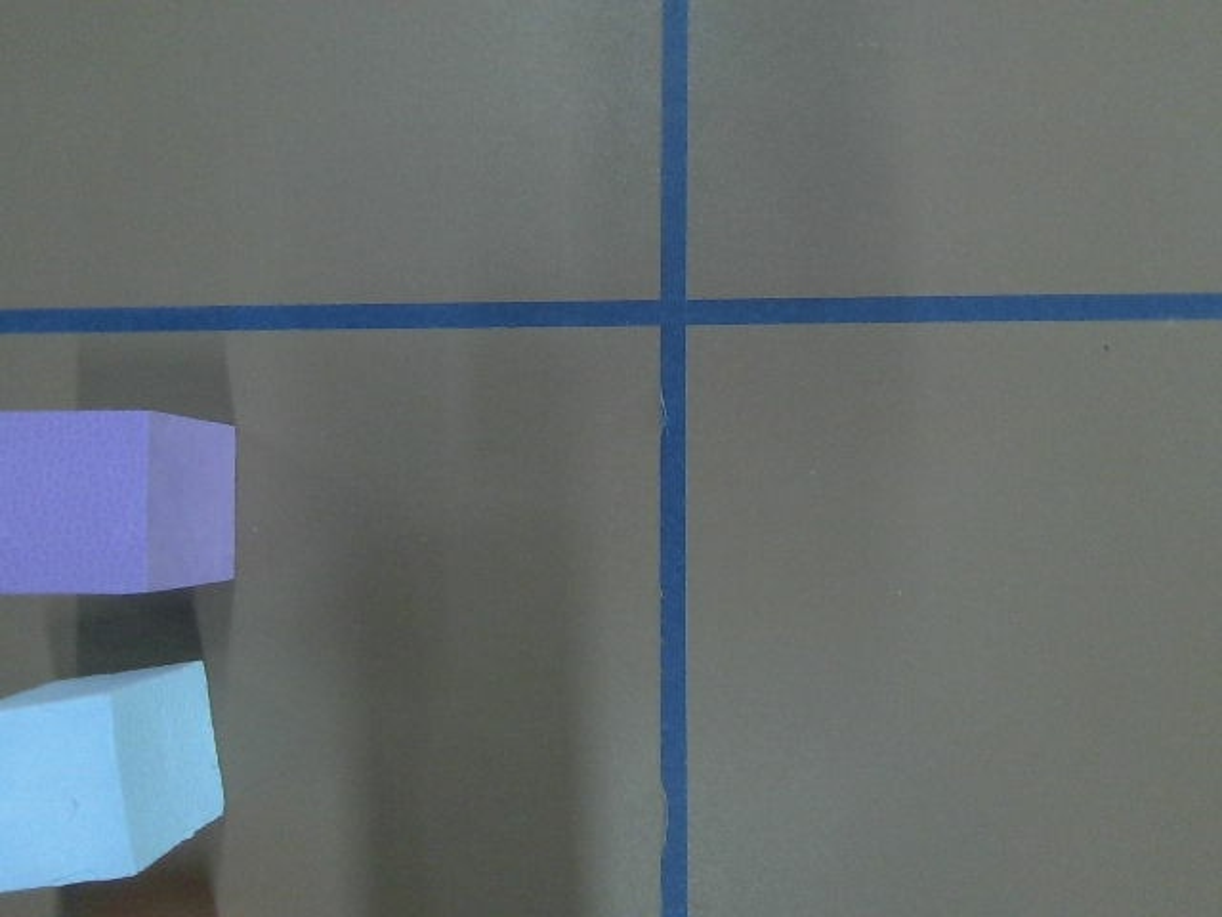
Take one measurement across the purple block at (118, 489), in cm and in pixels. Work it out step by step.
True span ~ 6.0 cm
Edge pixels: (118, 411), (118, 593)
Span in pixels = 593 - 411 = 182 px
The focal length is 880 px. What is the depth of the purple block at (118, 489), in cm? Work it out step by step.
Depth = focal length * true span / span in pixels = 880 * 6.0 / 182 = 29.0 cm
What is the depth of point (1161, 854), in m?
0.33
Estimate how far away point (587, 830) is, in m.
0.34
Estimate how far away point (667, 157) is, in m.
0.35
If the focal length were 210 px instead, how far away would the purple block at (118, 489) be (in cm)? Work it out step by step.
Depth = focal length * true span / span in pixels = 210 * 6.0 / 182 = 6.9 cm
